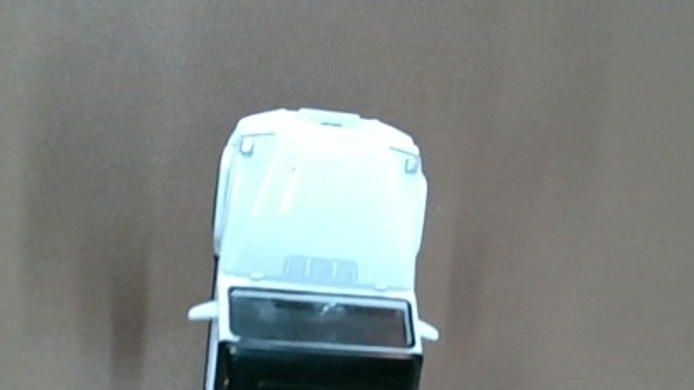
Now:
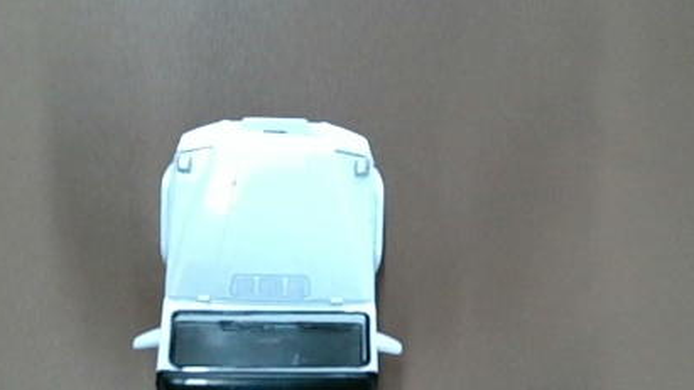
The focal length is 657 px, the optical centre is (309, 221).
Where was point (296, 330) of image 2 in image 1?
moved
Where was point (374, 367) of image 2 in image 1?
moved
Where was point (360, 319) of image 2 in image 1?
moved
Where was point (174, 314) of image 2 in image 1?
moved
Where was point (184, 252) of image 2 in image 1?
moved
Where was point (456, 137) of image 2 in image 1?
out of view
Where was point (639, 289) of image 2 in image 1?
out of view
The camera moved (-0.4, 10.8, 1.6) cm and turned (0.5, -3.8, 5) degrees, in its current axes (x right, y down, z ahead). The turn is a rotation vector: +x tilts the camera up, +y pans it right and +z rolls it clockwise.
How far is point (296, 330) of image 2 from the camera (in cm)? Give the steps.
In image 1: it moved, so can't triangulate
Estimated depth ≈ 13.0 cm
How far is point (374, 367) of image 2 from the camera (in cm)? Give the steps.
In image 1: it moved, so can't triangulate
Estimated depth ≈ 12.8 cm
